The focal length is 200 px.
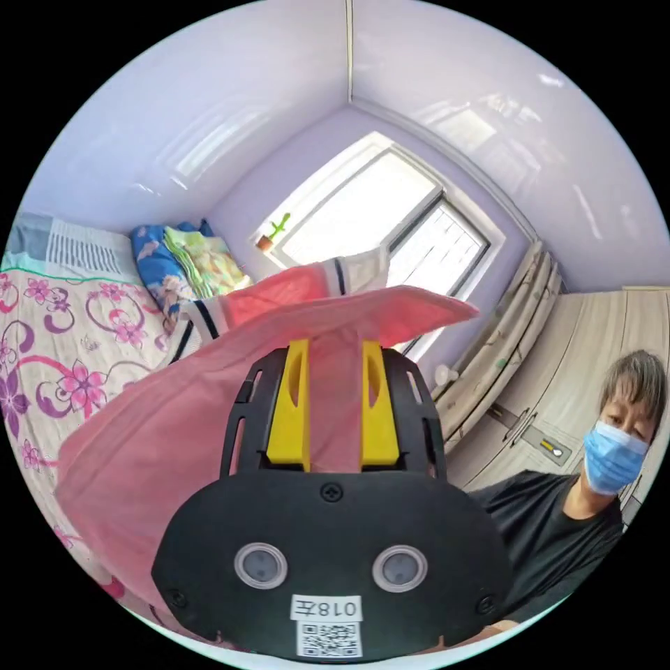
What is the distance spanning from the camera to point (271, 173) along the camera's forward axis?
129.5 cm

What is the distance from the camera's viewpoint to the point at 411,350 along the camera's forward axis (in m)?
1.657

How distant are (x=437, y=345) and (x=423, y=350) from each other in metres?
0.117

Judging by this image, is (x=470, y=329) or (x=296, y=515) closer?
(x=296, y=515)

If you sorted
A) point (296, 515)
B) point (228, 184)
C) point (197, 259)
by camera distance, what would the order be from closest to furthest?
point (296, 515) < point (197, 259) < point (228, 184)

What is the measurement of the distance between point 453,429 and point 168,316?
74.29 inches

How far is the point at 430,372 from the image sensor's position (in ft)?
4.842

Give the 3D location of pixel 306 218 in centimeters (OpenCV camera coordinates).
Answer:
(-24.9, -99.8, 141.1)

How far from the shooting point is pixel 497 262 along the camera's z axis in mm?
1381

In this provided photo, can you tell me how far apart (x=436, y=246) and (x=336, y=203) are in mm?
976

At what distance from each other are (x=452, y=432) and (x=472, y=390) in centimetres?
34.9

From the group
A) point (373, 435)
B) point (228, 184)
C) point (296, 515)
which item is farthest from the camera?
point (228, 184)

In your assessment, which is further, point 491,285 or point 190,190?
point 491,285

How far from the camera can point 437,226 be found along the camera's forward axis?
1.520 m

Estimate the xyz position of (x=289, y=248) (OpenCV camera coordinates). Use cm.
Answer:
(-38.0, -73.7, 145.4)

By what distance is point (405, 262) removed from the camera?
1572 mm

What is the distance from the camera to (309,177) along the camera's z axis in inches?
51.79

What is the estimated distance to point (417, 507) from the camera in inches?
1.60

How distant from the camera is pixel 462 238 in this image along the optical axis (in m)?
1.535

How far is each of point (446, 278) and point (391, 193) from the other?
2.992ft

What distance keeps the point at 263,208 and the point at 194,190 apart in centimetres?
60.7

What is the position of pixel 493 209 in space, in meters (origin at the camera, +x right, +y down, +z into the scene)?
(1.498, -1.257, 1.264)
